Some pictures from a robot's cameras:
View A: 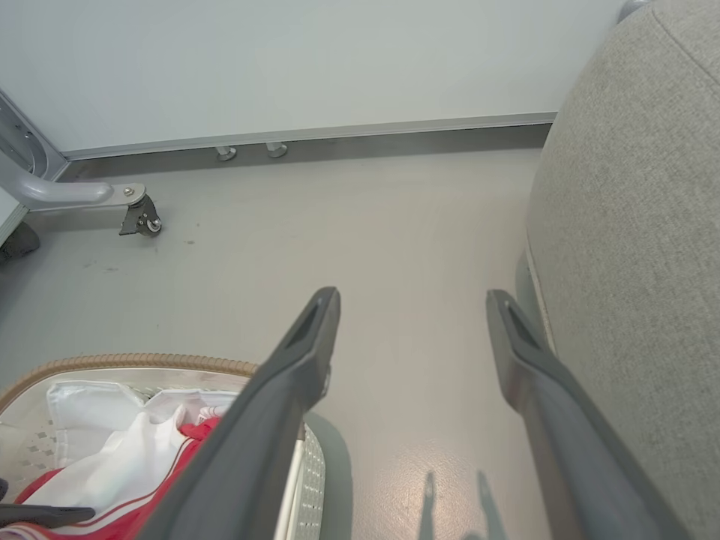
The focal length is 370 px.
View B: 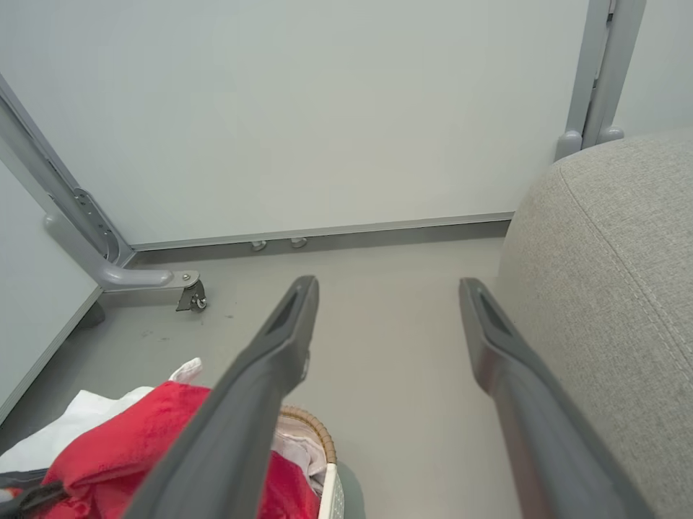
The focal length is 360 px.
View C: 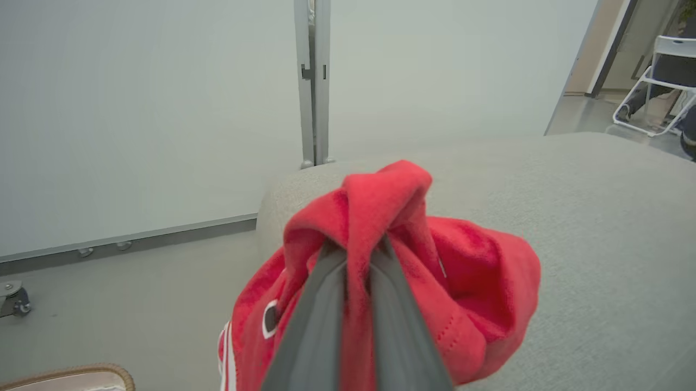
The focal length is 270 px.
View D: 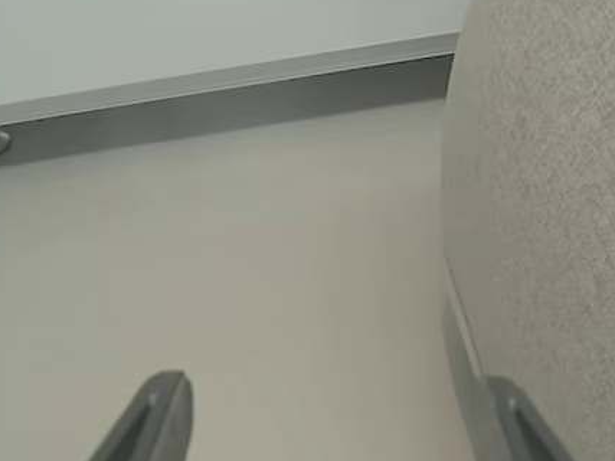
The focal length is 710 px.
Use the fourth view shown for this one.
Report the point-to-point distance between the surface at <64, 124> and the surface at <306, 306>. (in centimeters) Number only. 37.0
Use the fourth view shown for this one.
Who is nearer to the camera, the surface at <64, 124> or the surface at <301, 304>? surface at <301, 304>
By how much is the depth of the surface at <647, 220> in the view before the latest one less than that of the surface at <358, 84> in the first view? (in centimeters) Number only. 17.4
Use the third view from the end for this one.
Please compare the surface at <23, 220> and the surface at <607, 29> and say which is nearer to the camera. surface at <607, 29>
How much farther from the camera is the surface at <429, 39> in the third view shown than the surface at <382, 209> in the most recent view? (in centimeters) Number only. 11.2
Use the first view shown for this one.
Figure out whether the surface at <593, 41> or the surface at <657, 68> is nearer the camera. surface at <657, 68>
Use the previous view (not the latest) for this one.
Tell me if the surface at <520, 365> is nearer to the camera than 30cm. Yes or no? yes
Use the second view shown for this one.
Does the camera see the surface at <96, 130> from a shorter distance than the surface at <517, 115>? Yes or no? no
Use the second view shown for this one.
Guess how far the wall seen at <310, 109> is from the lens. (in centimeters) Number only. 60.0
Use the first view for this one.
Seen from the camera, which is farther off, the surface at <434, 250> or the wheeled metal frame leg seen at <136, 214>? wheeled metal frame leg seen at <136, 214>
